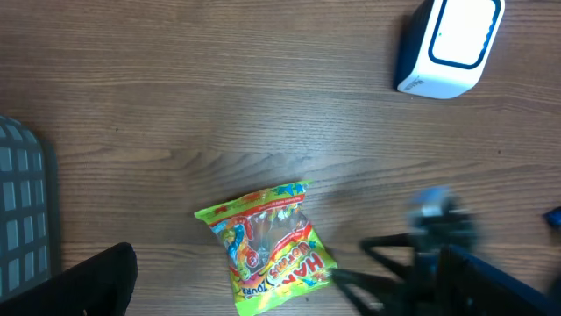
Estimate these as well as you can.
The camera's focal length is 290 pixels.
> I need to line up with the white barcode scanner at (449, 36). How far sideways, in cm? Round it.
Roughly 20cm right for the white barcode scanner at (449, 36).
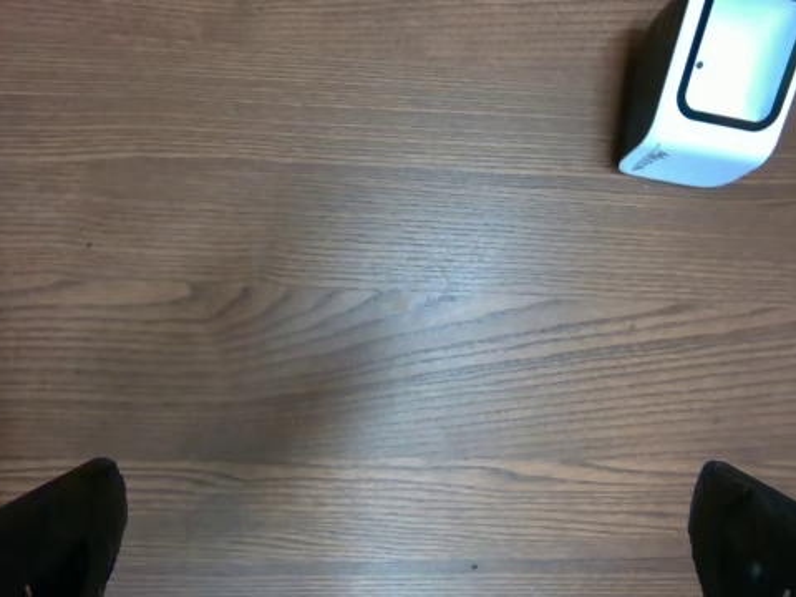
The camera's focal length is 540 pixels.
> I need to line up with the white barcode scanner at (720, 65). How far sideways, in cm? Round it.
Roughly 20cm right for the white barcode scanner at (720, 65).
